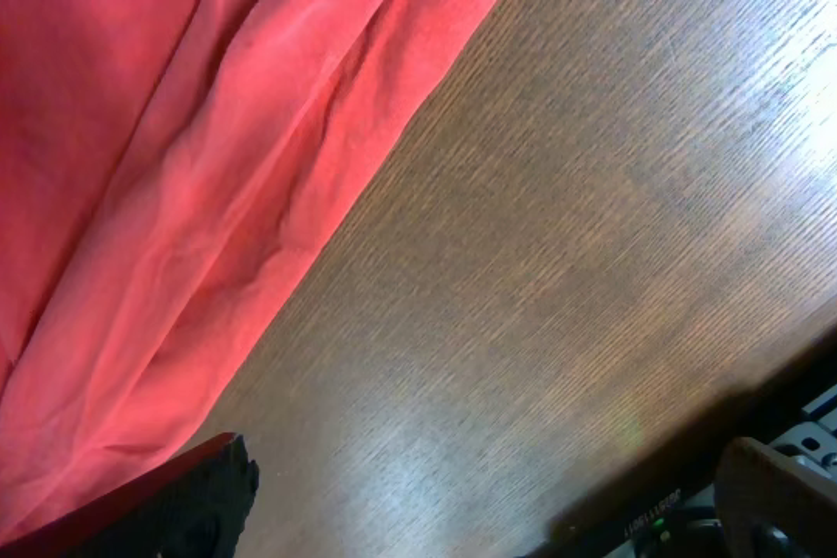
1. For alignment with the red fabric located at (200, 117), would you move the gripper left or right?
left
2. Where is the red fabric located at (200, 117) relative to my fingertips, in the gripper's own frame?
10.5 centimeters to the left, then 4.9 centimeters up, then 11.9 centimeters forward
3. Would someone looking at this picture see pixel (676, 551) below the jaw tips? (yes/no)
yes
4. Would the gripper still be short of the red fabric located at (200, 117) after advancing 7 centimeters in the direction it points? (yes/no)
yes
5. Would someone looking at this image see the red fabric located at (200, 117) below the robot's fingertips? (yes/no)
no
